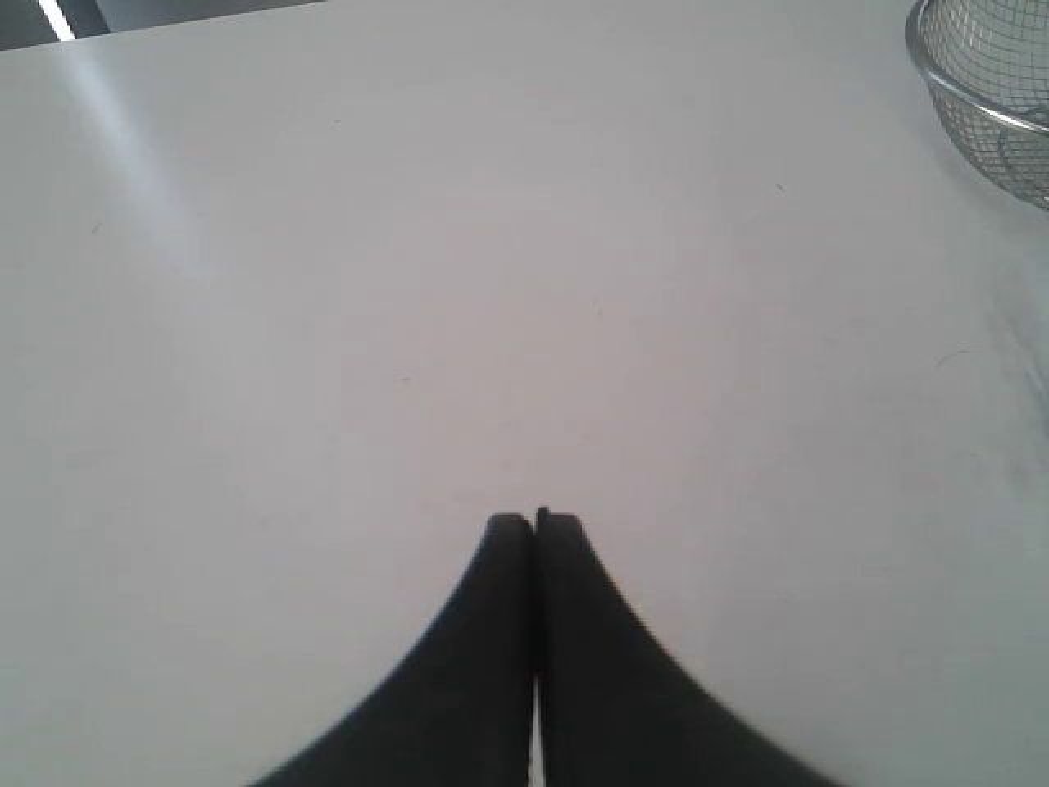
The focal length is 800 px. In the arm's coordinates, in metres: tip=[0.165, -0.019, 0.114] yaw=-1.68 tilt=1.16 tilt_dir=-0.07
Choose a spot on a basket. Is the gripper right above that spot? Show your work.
Basket: pixel (977, 50)
Where the gripper would land: below the image
Error right in the image ~ 0.213 m
Error up in the image ~ 0.326 m
Image right, in the arm's axes = (cos(yaw), sin(yaw)) = (cos(-1.68), sin(-1.68)) = (-0.109, -0.994)
Image up, in the arm's axes = (-sin(yaw), cos(yaw)) = (0.994, -0.109)
Move = error right * image right + error up * image up = 0.213 * (-0.109, -0.994) + 0.326 * (0.994, -0.109) = (0.301, -0.247) m
New position = tip + move = (0.165, -0.019) + (0.301, -0.247) = (0.466, -0.266) m
Length of the move = sqrt(0.301**2 + (-0.247)**2) = 0.389 m
Lined up (within 0.02 m)? 0.389 >= 0.02, so no
